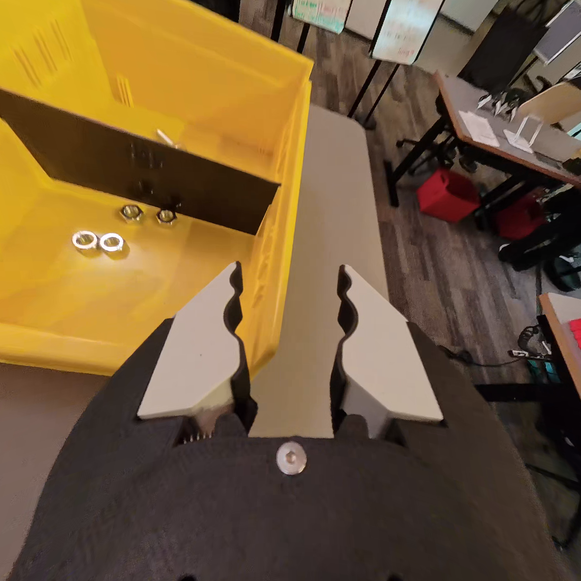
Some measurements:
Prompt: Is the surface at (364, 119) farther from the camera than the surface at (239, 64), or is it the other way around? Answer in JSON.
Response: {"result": "surface at (364, 119)"}

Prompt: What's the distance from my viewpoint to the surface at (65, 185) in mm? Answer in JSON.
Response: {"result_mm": 215}

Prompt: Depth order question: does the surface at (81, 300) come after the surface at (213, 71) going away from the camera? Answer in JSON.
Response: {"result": false}

